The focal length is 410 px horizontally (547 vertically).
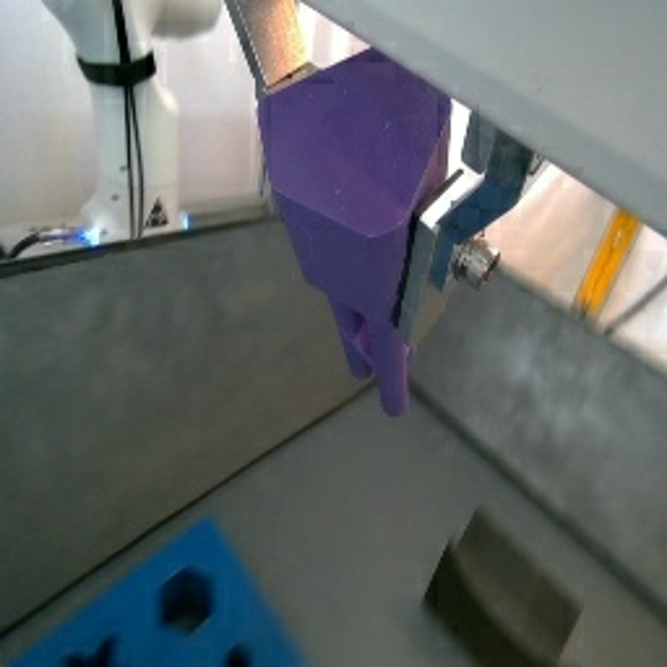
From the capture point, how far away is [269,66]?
12.4 cm

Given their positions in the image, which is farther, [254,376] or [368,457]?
[368,457]

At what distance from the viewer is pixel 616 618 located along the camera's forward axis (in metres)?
0.450

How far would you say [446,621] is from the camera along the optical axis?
397mm

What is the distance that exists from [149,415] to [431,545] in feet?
1.065

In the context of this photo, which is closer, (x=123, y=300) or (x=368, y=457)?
(x=123, y=300)

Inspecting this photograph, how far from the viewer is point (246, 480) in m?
0.467

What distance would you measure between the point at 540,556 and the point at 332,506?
256 mm

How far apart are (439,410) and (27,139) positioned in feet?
2.601

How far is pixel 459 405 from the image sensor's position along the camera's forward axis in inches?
24.08

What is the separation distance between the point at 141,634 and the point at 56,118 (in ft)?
2.417

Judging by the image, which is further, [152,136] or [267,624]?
[152,136]

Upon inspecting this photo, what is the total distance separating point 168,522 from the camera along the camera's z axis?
16.14 inches

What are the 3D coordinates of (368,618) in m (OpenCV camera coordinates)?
(0.041, 0.204, 0.390)

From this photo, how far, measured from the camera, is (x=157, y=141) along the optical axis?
1.820 ft

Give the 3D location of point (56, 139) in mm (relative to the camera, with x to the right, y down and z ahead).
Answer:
(-501, -274, 750)

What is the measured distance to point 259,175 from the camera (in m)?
1.122

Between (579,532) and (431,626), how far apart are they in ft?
0.821

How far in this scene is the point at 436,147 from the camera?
112mm

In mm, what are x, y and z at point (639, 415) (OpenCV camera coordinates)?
(412, 78, 529)

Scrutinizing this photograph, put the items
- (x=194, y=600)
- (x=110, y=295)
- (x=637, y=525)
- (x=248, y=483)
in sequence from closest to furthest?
1. (x=194, y=600)
2. (x=110, y=295)
3. (x=248, y=483)
4. (x=637, y=525)

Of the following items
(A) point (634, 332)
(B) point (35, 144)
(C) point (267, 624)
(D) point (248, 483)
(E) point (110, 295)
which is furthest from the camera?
(B) point (35, 144)

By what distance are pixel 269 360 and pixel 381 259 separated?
1.338ft
